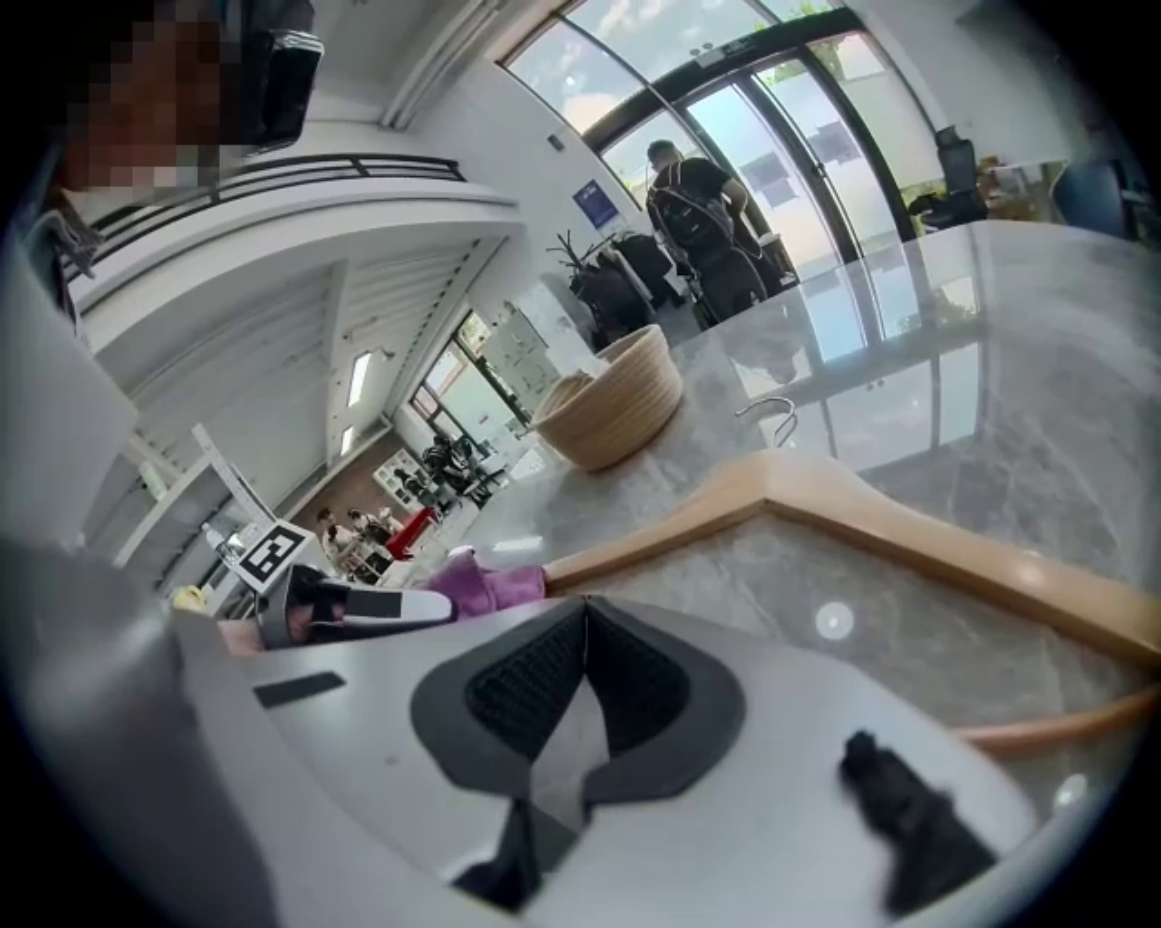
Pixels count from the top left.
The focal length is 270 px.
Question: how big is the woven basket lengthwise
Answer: 0.167 metres

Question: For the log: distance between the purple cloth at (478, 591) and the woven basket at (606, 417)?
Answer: 0.197 metres

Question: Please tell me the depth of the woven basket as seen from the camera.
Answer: 0.277 metres

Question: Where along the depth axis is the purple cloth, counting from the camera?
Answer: 0.183 metres

